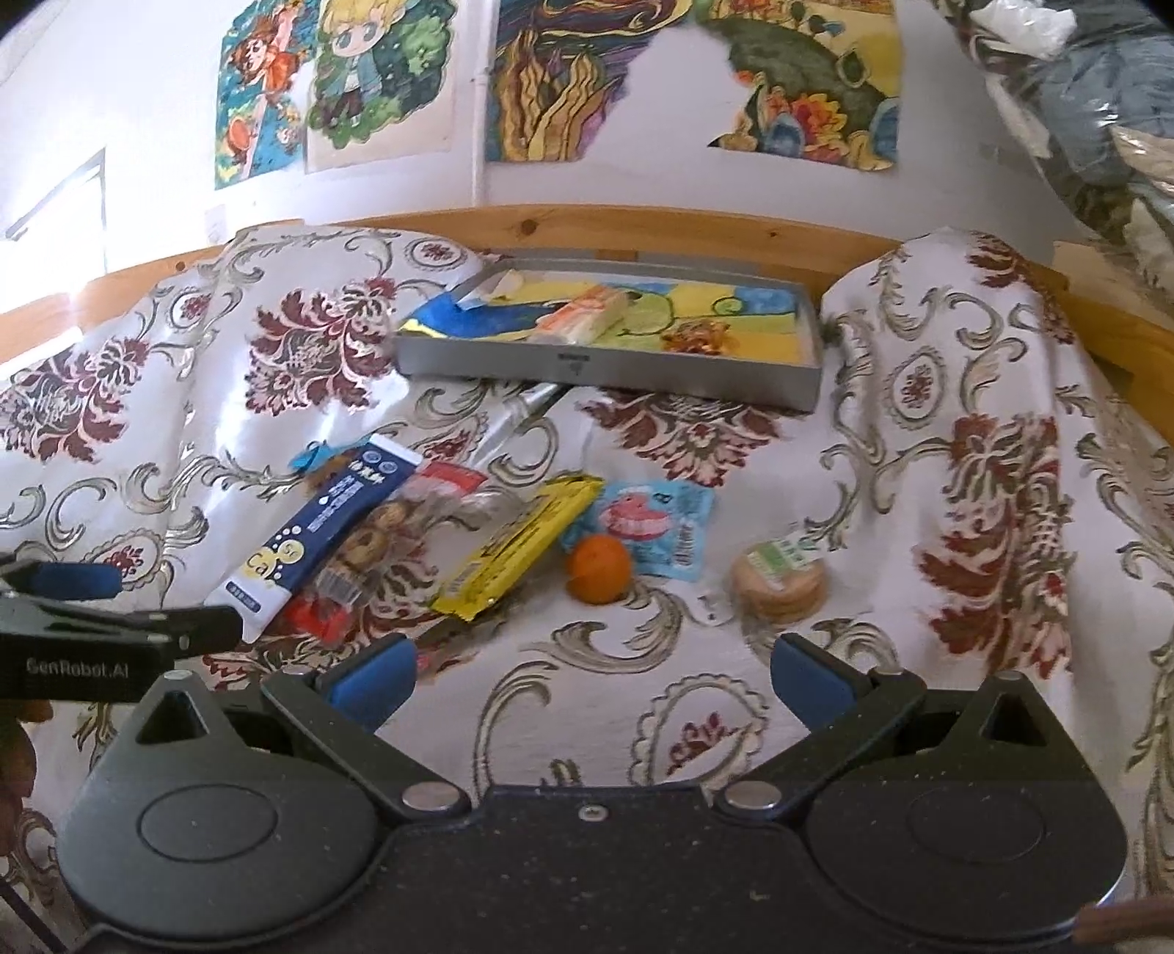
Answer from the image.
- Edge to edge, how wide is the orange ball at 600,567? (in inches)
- It measures about 1.4 inches.
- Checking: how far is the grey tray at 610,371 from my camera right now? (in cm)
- Approximately 39.6 centimetres.
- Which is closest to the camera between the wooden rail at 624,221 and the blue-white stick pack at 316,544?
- It's the blue-white stick pack.
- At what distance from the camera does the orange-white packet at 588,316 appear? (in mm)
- Roughly 455 millimetres from the viewpoint.
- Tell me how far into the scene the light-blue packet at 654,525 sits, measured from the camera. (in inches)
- It's about 12.7 inches away.
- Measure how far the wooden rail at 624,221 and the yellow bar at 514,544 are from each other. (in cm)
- About 44.8 centimetres apart.
